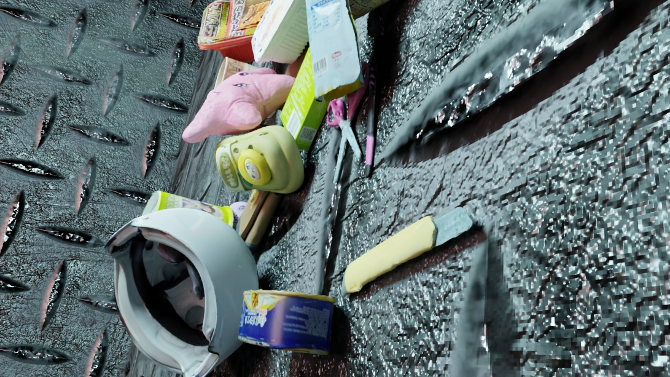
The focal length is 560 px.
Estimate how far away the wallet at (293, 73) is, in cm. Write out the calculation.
Edges: (306, 48), (278, 109)
Real span across the line of sight ≈ 10.1 cm
Span in pixels = √((306 − 278)² + (109 − 48)²) = 67 px
Depth = focal length × real span / span in pixels = 560 × 10.1 / 67 = 84.4 cm
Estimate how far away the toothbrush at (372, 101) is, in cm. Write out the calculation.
Edges: (375, 10), (371, 175)
Real span across the line of sight ≈ 16.4 cm
Span in pixels = √((375 − 371)² + (175 − 10)²) = 165 px
Depth = focal length × real span / span in pixels = 560 × 16.4 / 165 = 55.7 cm
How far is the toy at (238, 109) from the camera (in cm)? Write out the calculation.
Edges: (188, 142), (276, 73)
Real span across the line of sight ≈ 16.7 cm
Span in pixels = √((276 − 188)² + (142 − 73)²) = 112 px
Depth = focal length × real span / span in pixels = 560 × 16.7 / 112 = 83.5 cm
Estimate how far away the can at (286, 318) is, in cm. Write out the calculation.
Edges: (241, 315), (331, 326)
Real span across the line of sight ≈ 8.7 cm
Span in pixels = √((331 − 241)² + (326 − 315)²) = 91 px
Depth = focal length × real span / span in pixels = 560 × 8.7 / 91 = 53.5 cm
